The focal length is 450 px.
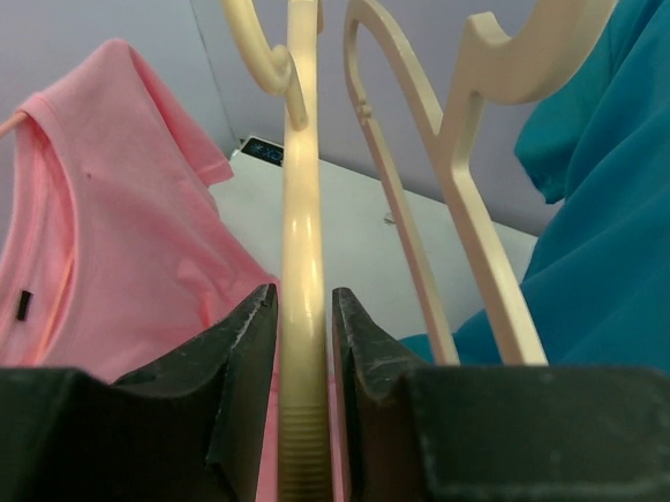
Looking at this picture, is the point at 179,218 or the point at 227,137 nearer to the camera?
the point at 179,218

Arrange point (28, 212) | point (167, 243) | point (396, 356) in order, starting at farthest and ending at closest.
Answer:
point (167, 243) → point (28, 212) → point (396, 356)

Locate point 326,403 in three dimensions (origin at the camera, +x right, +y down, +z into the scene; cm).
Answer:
(-0.2, 3.8, 11.2)

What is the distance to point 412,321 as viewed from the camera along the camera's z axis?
546mm

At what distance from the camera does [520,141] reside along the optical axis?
0.42 meters

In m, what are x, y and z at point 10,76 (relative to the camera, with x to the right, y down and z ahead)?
(-0.285, -0.154, 0.383)

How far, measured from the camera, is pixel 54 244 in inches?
10.20

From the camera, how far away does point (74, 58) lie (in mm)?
429

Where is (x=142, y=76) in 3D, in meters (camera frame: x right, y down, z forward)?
(-0.153, -0.139, 0.350)

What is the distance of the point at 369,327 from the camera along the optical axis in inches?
4.14

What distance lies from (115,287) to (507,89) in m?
0.29

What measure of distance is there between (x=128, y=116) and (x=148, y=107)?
0.03 meters

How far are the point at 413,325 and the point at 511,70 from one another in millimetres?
450

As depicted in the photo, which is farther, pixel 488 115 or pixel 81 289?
pixel 488 115

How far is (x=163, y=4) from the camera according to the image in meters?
0.50

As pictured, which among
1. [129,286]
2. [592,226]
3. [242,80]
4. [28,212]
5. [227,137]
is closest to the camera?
[28,212]

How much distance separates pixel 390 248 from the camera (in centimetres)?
59.9

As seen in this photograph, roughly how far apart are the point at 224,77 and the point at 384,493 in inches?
25.73

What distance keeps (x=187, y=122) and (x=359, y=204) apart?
0.944 ft

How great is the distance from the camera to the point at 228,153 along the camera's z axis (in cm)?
73.0

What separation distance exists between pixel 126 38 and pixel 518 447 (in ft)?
1.84

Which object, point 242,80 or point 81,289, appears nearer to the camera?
point 81,289

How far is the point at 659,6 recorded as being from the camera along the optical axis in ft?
0.87
